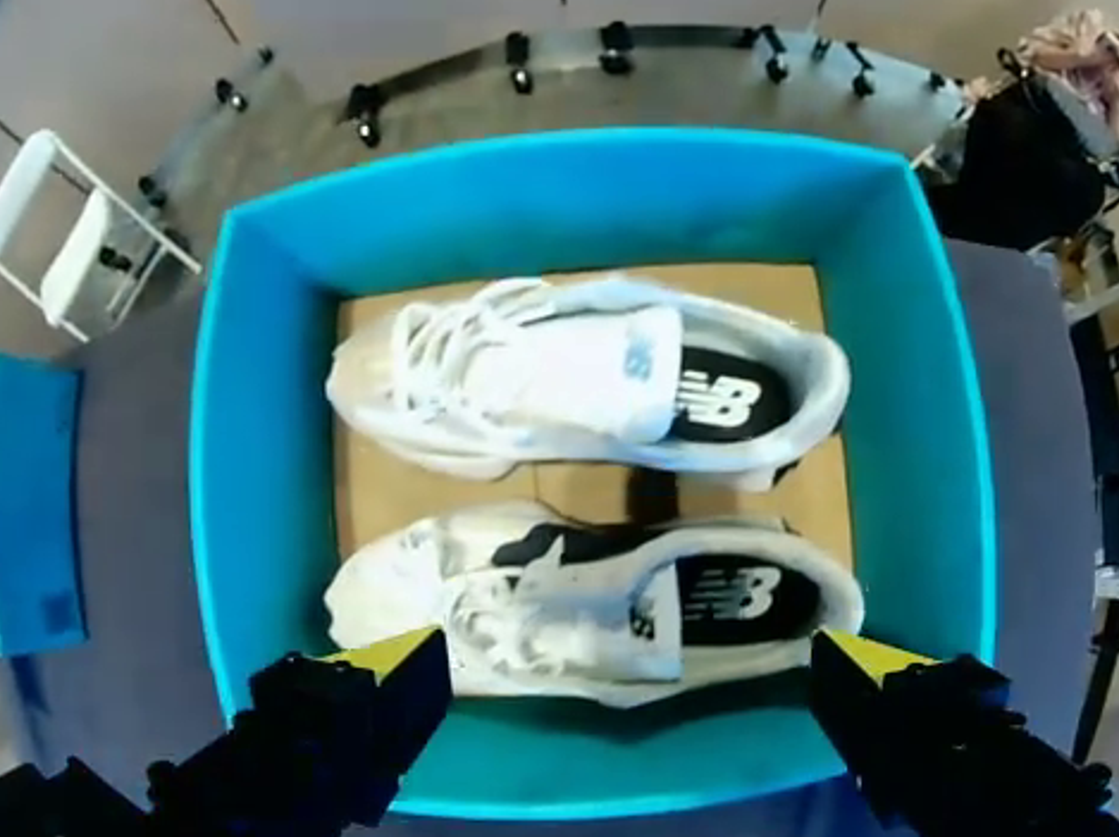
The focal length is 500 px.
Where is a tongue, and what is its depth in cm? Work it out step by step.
Position in the image: (595, 373)
Endpoints: (466, 375), (678, 375)
Apparent size = 678 - 466 = 212 px
Physical size ≈ 9.0 cm
Depth = focal length × physical size / apparent size = 500 × 9.0 / 212 = 21.2 cm
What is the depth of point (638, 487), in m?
0.32
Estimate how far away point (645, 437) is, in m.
0.21
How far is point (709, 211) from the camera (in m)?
0.27
